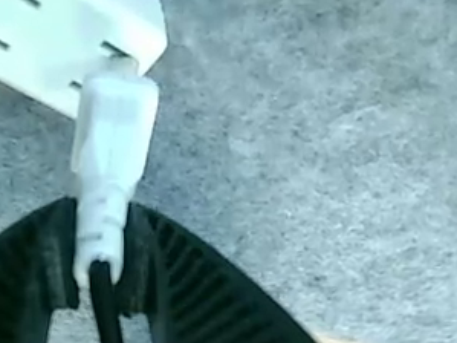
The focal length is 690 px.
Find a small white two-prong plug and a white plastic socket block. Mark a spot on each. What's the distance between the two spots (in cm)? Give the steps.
Small white two-prong plug: pixel (112, 132), depth ≈ 12.9 cm
White plastic socket block: pixel (32, 20), depth ≈ 14.8 cm
Difference across the image ≈ 2.9 cm
Depth difference = 14.8 − 12.9 = 1.9 cm
Straight-line distance = √(difference across the image² + depth difference²) = √(2.9² + 1.9²) = 3.5 cm
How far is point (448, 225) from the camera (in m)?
0.204
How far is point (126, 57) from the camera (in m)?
0.153
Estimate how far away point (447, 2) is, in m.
0.166
